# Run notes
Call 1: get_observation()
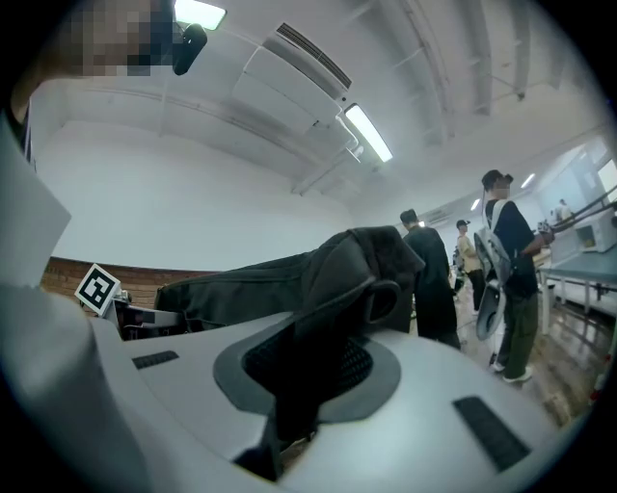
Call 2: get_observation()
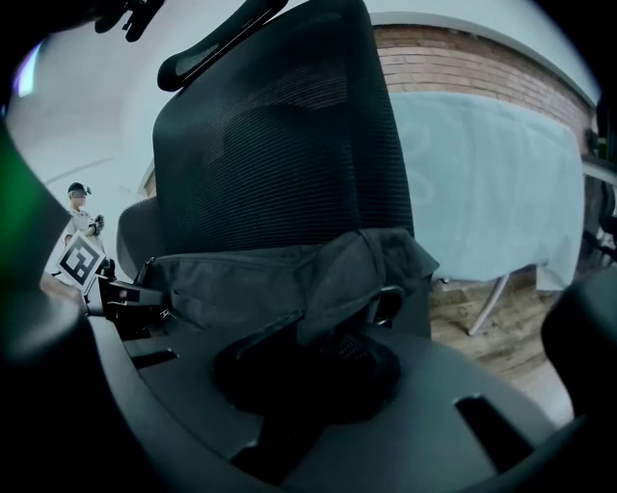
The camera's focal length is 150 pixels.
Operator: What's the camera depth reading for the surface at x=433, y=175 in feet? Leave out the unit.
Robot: 0.4
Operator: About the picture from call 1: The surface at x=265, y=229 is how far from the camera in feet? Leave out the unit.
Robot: 5.8
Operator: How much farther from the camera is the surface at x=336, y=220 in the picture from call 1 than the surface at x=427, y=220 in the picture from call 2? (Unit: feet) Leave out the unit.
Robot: 9.3
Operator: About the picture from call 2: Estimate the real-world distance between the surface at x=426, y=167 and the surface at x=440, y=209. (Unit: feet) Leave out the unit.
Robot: 0.2
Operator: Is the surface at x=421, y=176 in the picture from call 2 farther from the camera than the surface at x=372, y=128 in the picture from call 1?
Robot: no
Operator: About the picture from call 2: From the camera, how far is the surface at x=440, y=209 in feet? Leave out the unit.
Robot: 0.5
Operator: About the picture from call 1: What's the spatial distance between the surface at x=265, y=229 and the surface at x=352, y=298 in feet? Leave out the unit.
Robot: 5.9
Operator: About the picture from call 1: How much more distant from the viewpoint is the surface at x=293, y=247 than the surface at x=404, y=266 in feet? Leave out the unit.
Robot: 6.2
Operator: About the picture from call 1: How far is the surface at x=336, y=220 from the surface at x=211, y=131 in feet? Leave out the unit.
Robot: 8.5
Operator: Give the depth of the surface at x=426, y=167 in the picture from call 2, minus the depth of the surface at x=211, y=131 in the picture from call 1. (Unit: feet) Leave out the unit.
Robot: -3.9
